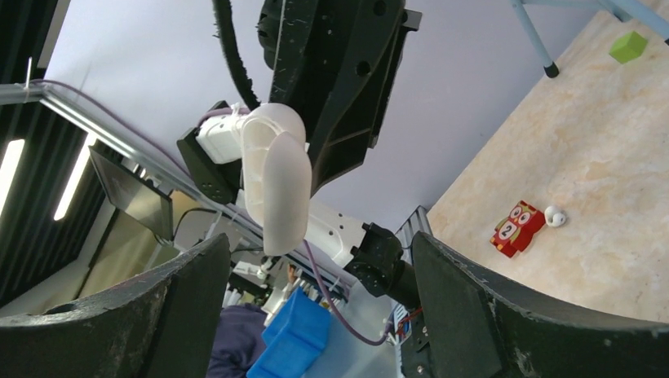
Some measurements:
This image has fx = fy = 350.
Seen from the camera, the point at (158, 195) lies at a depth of 73.7 centimetres.
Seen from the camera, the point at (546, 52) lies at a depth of 60.8 centimetres.
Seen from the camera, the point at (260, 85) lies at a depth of 79.2 centimetres.
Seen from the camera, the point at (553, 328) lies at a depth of 5.8 centimetres.
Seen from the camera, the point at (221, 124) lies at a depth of 44.6 centimetres.
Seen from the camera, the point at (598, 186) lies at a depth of 39.2 centimetres.
